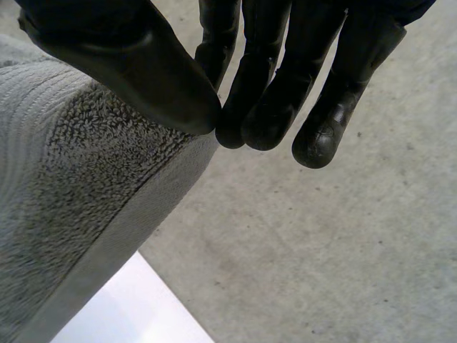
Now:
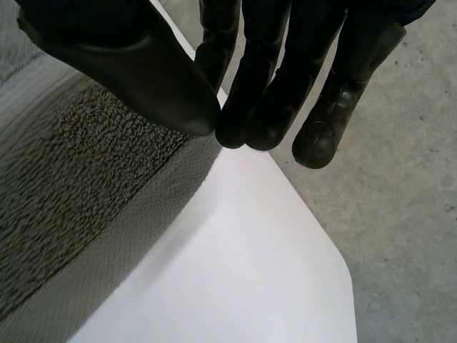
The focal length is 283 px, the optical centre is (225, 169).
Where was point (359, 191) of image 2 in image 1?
[244, 318]
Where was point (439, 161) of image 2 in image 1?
[289, 290]
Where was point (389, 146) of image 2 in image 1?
[256, 282]
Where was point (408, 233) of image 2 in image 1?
out of view
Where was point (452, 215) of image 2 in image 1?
[308, 329]
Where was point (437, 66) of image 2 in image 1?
[271, 228]
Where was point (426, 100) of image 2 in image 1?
[271, 249]
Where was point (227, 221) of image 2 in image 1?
out of view
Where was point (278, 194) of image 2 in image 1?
[177, 333]
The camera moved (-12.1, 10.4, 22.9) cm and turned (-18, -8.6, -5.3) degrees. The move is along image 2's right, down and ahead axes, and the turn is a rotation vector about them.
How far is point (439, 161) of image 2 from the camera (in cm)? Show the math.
Match in image 1: (289, 290)
Lens distortion: small
Without the rotation = (289, 290) rotated by (18, 8.6, 5.3) degrees = (321, 204)
Shift in x = 321 - 439 = -118 px
Pixels from centre = 321 - 225 = 96 px
Depth = (focal length · move right - pixels from centre · move ahead) / shift = (283 · (-12.1) - 96 · 22.9) / (-118) = (-3424.3 - 2198.4) / (-118) = -5622.7 / (-118) = 47.6 cm
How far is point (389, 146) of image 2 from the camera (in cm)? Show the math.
Match in image 1: (256, 282)
Lens distortion: small
Without the rotation = (256, 282) rotated by (18, 8.6, 5.3) degrees = (290, 193)
Shift in x = 290 - 389 = -99 px
Pixels from centre = 290 - 225 = 65 px
Depth = (focal length · move right - pixels from centre · move ahead) / shift = (283 · (-12.1) - 65 · 22.9) / (-99) = (-3424.3 - 1488.5) / (-99) = -4912.8 / (-99) = 49.6 cm
